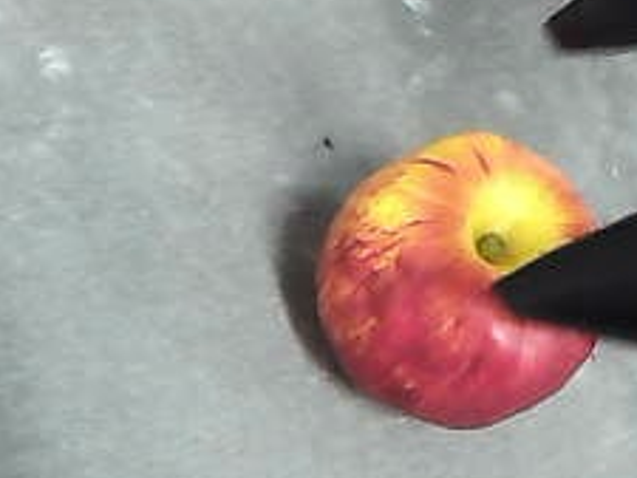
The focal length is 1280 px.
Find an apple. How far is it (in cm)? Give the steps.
Pixel: (457, 213)
Endpoints: (455, 137), (455, 425)
Size in pixels = 425 - 137 = 288 px
Physical size ~ 7.3 cm
Distance = focal length * physical size / size in pixels = 1280 * 7.3 / 288 = 32.4 cm
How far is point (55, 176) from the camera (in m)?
0.339
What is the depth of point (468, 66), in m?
0.429
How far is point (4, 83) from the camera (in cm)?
34.4
